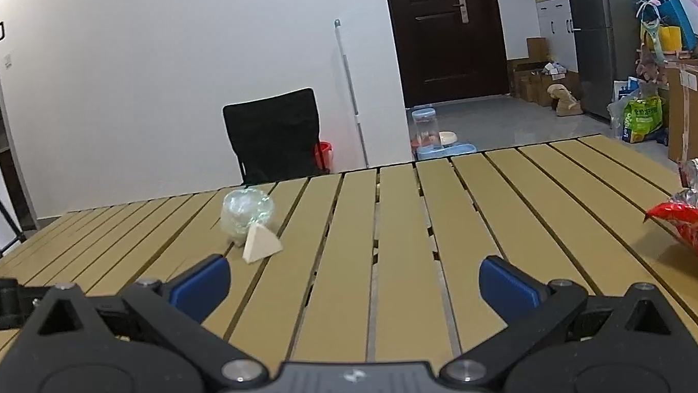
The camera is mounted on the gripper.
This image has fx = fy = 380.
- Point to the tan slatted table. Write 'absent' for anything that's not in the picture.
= <458, 209>
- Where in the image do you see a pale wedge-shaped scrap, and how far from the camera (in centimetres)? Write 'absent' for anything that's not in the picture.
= <260, 243>, 40.2 cm
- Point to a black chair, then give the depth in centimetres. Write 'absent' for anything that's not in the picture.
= <276, 134>, 136.7 cm
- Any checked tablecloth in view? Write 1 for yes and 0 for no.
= 0
